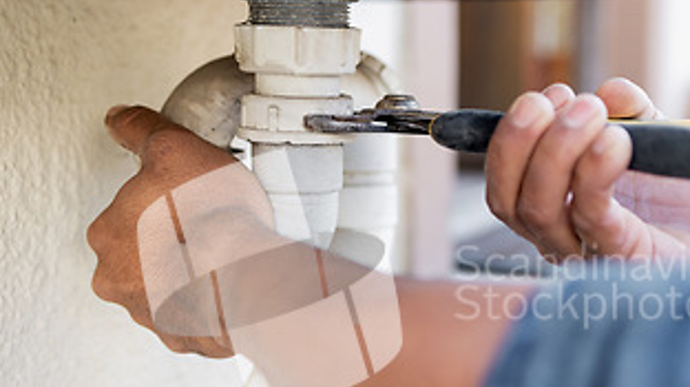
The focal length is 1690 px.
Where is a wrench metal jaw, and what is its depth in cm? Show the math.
Position in the image: (377, 118)
Edges: (306, 124), (438, 113)
Size in the image = sqrt((438 - 306)^2 + (124 - 113)^2) = 132 px
Physical size ≈ 5.4 cm
Distance = focal length * physical size / size in the image = 1690 * 5.4 / 132 = 69.1 cm
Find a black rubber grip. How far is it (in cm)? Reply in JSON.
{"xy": [646, 147], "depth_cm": 59.9}
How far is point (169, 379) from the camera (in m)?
0.894
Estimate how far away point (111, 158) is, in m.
0.812
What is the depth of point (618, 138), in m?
0.605
